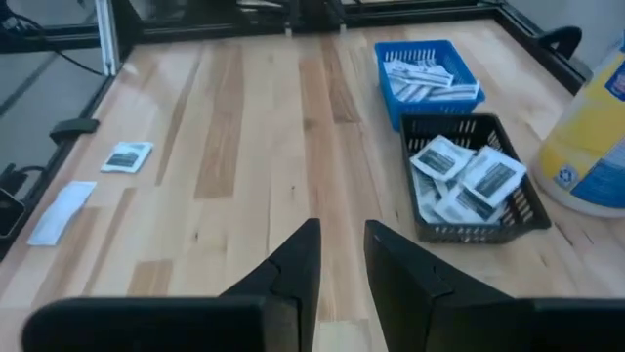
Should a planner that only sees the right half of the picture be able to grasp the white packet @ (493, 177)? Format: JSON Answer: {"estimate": "yes"}
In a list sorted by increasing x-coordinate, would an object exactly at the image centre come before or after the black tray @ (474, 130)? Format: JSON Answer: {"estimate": "before"}
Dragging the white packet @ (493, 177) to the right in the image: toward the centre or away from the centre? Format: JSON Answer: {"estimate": "away from the centre"}
